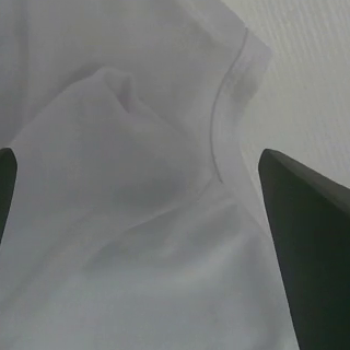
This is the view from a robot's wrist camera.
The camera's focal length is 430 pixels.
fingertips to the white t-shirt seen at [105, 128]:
5.4cm
